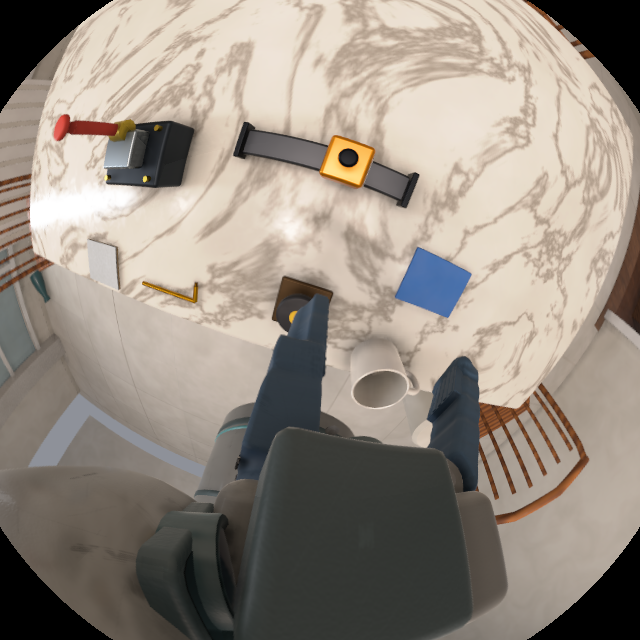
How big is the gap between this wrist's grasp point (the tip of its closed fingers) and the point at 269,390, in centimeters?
8.8

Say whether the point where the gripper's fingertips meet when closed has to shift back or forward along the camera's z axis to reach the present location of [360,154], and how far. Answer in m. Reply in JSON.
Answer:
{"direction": "forward", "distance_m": 0.037}

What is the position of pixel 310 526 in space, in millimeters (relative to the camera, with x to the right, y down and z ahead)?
(-1, 23, 19)

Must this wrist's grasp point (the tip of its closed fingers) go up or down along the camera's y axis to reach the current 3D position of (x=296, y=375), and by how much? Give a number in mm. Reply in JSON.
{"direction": "down", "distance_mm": 20}

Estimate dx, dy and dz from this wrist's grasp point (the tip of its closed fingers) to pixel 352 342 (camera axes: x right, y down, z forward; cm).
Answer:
(5.0, 3.7, 21.0)

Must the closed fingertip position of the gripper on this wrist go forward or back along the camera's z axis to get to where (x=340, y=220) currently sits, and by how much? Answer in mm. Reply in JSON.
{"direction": "forward", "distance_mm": 119}

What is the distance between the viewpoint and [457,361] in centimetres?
13.1

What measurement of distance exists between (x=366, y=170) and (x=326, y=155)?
1.71 inches

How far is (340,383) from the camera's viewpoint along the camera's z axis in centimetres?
142.6

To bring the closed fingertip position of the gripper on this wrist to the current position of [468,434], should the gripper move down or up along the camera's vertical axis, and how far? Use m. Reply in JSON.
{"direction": "down", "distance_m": 0.051}

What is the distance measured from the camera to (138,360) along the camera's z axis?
151.2 cm

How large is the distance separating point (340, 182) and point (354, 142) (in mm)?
47

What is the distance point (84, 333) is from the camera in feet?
4.766

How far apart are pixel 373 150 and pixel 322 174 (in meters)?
0.059

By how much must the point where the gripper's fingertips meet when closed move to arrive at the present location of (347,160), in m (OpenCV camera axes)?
(0.024, -0.148, 0.027)

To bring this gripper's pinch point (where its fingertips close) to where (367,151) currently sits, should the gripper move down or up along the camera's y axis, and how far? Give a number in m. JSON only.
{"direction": "up", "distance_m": 0.169}

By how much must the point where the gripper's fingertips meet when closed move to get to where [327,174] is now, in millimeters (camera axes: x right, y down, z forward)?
(6, -147, 51)

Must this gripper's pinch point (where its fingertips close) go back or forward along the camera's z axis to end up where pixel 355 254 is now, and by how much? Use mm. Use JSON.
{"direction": "forward", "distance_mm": 140}

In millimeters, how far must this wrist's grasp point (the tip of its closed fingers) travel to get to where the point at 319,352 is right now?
62

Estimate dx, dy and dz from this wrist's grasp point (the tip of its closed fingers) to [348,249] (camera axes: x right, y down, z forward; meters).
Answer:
(0.035, -0.091, 0.137)
